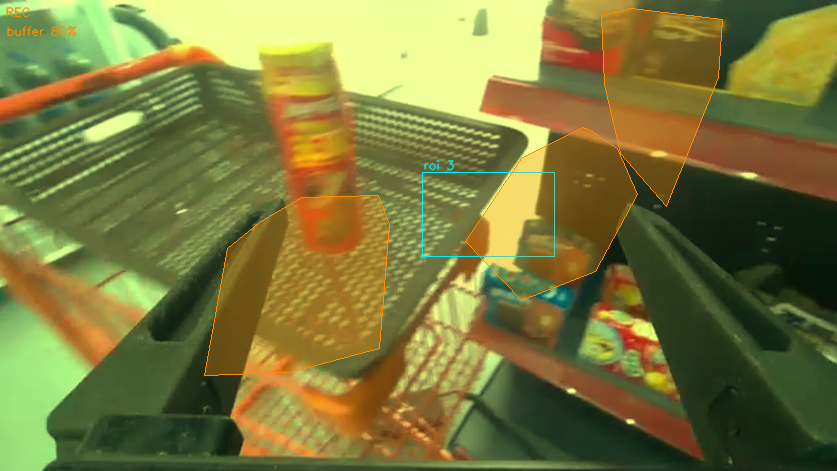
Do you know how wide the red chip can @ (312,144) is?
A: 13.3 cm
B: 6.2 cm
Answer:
B
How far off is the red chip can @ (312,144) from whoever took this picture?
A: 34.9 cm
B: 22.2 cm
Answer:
A
